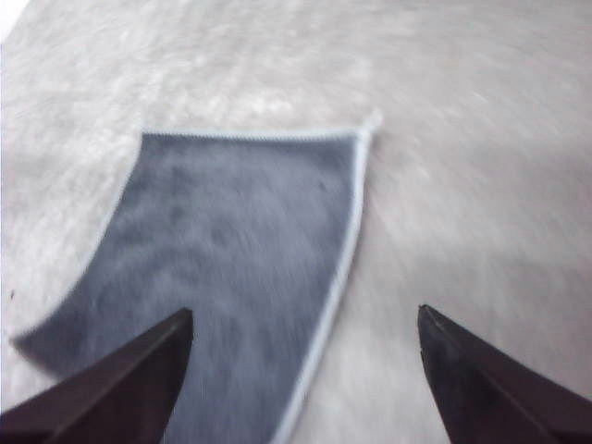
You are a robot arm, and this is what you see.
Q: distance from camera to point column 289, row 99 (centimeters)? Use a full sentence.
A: Point column 289, row 99 sits 33.6 centimeters from the camera.
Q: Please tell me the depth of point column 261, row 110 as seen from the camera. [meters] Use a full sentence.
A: The z-distance from the camera to point column 261, row 110 is 0.348 meters.
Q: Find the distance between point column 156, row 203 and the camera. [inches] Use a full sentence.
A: The depth of point column 156, row 203 is 14.4 inches.
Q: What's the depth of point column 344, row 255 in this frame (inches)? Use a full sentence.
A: The camera sees point column 344, row 255 at a depth of 10.1 inches.
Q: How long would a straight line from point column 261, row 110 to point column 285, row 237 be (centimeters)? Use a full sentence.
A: From point column 261, row 110 to point column 285, row 237 it is 12.3 centimeters.
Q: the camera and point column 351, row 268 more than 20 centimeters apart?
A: Yes
